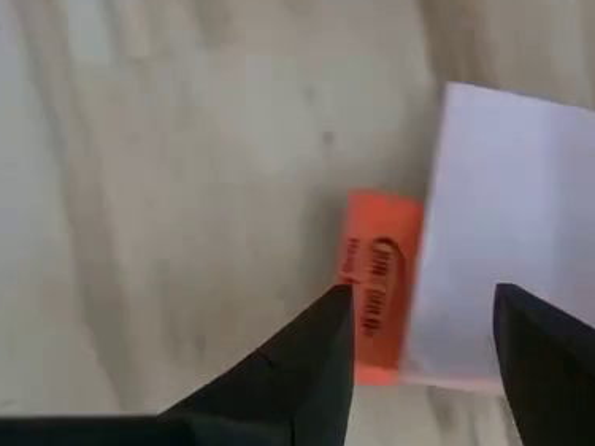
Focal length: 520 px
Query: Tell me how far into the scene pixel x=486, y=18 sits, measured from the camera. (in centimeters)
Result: 11.8cm
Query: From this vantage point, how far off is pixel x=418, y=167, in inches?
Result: 4.7in
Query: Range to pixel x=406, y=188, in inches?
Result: 4.8in
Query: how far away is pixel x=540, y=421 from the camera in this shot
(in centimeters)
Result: 7.7cm
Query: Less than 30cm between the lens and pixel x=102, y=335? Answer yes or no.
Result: Yes
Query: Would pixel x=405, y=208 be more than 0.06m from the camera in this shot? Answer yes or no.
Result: Yes
